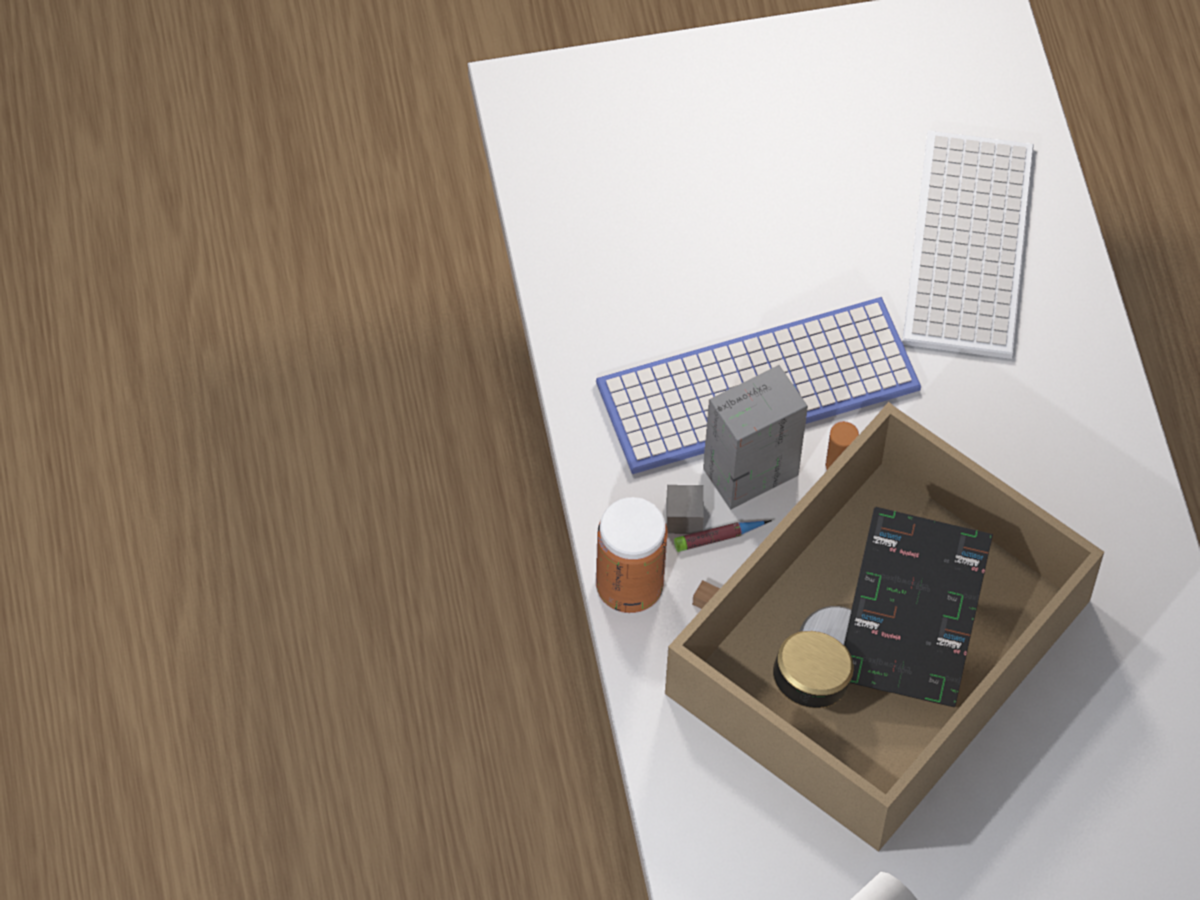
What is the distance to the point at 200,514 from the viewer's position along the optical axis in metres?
5.020

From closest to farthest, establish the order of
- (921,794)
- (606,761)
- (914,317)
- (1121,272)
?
(921,794), (914,317), (606,761), (1121,272)

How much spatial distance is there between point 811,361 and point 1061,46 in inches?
49.60

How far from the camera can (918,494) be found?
14.024 feet

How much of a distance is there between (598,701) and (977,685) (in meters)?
0.854

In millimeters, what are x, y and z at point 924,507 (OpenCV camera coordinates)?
(373, 66, 4266)

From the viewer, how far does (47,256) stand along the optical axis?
17.117 ft

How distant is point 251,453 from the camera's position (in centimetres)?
506.8

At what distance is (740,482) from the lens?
4.216 meters

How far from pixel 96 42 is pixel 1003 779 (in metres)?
1.996

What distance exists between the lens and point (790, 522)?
4.121 meters

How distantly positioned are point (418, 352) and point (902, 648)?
1241mm

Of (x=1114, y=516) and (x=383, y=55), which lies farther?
(x=383, y=55)

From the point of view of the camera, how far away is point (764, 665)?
4.164m

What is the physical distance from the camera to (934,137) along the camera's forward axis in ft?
14.777

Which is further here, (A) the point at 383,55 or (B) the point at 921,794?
(A) the point at 383,55

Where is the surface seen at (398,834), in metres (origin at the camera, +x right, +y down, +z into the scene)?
(-0.261, 0.497, 4.796)
